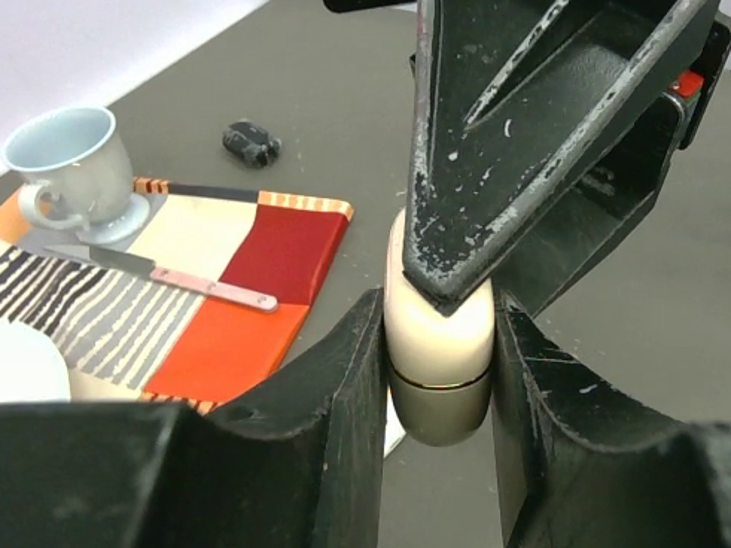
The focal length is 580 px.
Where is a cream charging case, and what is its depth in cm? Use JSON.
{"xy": [436, 334], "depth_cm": 10.8}
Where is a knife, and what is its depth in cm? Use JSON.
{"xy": [176, 277], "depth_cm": 46.5}
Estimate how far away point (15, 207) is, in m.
0.514
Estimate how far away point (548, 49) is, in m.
0.122
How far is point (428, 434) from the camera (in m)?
0.121
